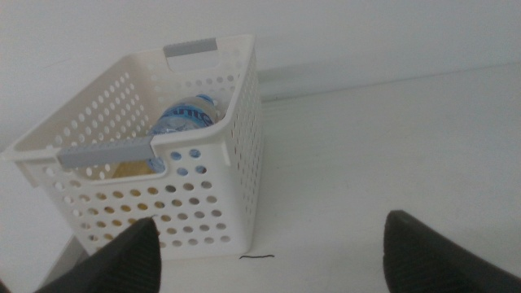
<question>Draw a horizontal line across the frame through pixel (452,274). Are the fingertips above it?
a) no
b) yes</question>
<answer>b)</answer>
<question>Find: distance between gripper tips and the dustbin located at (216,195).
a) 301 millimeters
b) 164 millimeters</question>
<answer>b)</answer>
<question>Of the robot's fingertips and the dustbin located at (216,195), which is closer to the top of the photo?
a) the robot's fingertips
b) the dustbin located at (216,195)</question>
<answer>b)</answer>
